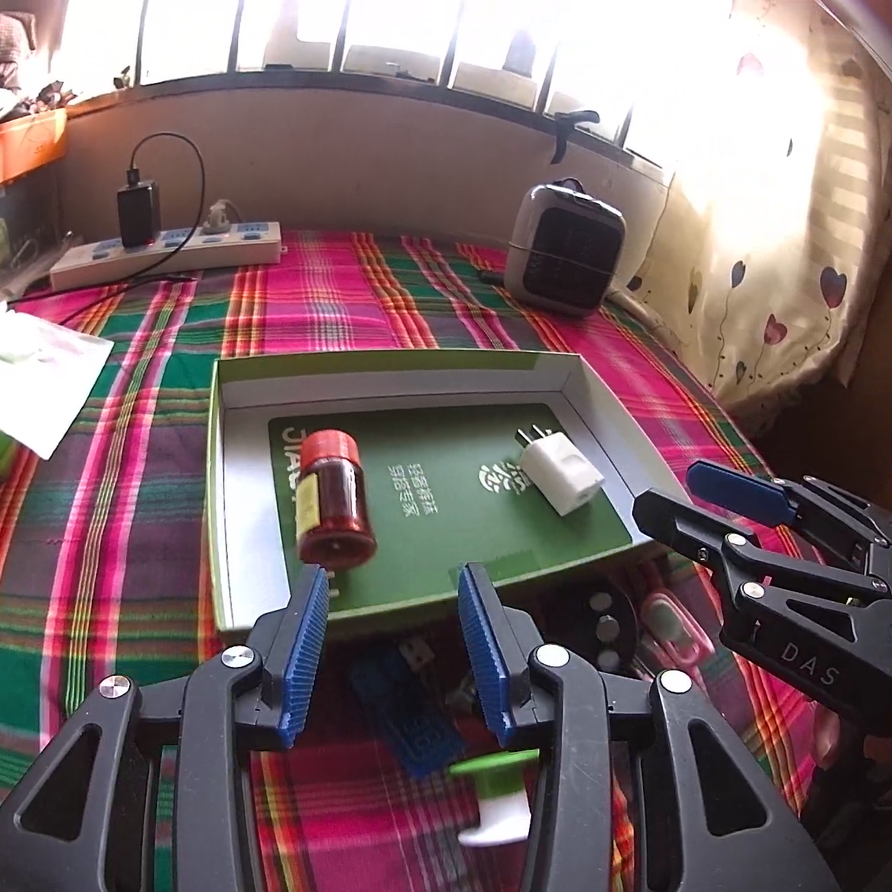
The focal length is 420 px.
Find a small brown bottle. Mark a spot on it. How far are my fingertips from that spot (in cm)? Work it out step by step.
Where the fingertips would meet: pixel (389, 576), depth ≈ 13.1 cm
Small brown bottle: pixel (333, 500), depth ≈ 15.0 cm
Ahead = object depth − fingertip depth = 15.0 − 13.1 = 1.9 cm
Right of the fingertips ≈ -2.0 cm
Down from the fingertips ≈ -2.3 cm
Total distance = √(ahead² + right² + down²) = √(1.9² + (-2.0)² + (-2.3)²) = 3.6 cm
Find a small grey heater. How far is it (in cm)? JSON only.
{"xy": [563, 250], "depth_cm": 35.6}
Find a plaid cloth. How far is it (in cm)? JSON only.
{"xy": [47, 549], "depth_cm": 15.3}
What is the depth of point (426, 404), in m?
0.259
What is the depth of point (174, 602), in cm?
15.4
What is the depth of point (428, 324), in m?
0.335
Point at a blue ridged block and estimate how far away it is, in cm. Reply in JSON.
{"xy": [411, 720], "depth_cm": 12.8}
